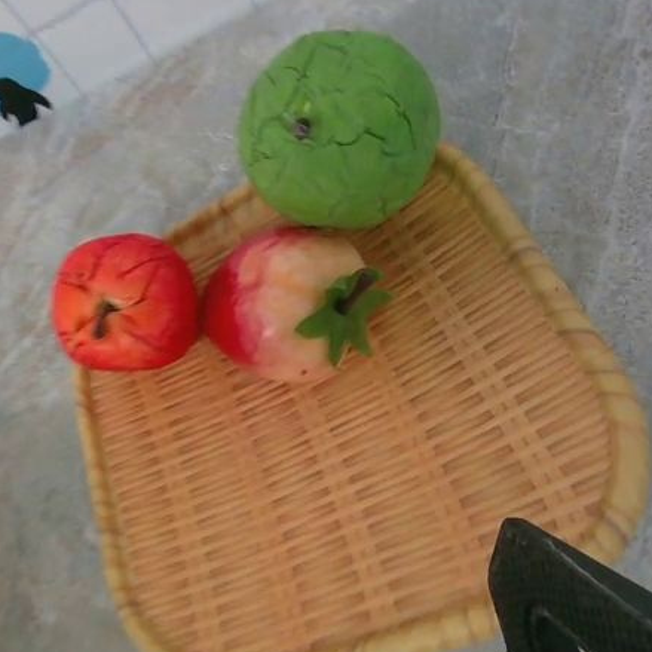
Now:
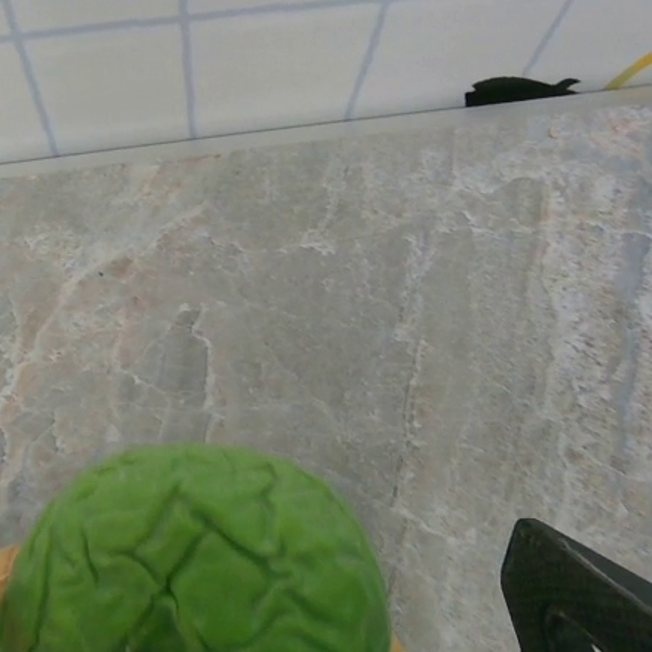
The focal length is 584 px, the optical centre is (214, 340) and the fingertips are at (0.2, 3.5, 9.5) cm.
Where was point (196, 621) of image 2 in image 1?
[318, 82]
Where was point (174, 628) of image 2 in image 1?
[309, 89]
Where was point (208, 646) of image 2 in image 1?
[323, 89]
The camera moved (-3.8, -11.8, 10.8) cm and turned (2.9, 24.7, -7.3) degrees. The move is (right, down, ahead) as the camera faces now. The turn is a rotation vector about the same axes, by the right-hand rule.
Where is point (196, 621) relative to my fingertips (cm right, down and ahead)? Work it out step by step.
In image 1: (318, 82)
Lens distortion: small
Without the rotation = (318, 82) rotated by (-2.9, -24.7, 7.3) degrees = (93, 114)
Disparity in y = 114 - 621 = -507 px
Pixels from centre = 114 - 340 = -226 px
Depth = (focal length × move down - pixels from centre × move ahead) / disparity = (584 × (-11.8) - (-226) × 10.8) / (-507) = (-6891.2 - (-2440.8)) / (-507) = -4450.4 / (-507) = 8.8 cm
Right of the camera = (x - centre x) × depth / focal length = (196 - 214) × 8.8 / 584 = -0.3 cm
Down from the camera = (y - centre y) × depth / focal length = (621 - 340) × 8.8 / 584 = 4.2 cm
Offset = (right, down, depth) - fingertips = (-0.3, 4.2, 8.8) - (0.2, 3.5, 9.5) = (-0.5, 0.7, -0.7) cm
Is that point where the fingertips would close? yes
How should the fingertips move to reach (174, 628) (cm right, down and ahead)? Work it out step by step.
In image 1: (309, 89)
Lens distortion: small
Without the rotation = (309, 89) rotated by (-2.9, -24.7, 7.3) degrees = (84, 118)
Disparity in y = 118 - 628 = -510 px
Pixels from centre = 118 - 340 = -222 px
Depth = (focal length × move down - pixels from centre × move ahead) / disparity = (584 × (-11.8) - (-222) × 10.8) / (-510) = (-6891.2 - (-2397.6)) / (-510) = -4493.6 / (-510) = 8.8 cm
Right of the camera = (x - centre x) × depth / focal length = (174 - 214) × 8.8 / 584 = -0.6 cm
Down from the camera = (y - centre y) × depth / focal length = (628 - 340) × 8.8 / 584 = 4.3 cm
Offset = (right, down, depth) - fingertips = (-0.6, 4.3, 8.8) - (0.2, 3.5, 9.5) = (-0.8, 0.8, -0.7) cm
Is that point where the fingertips would close? yes
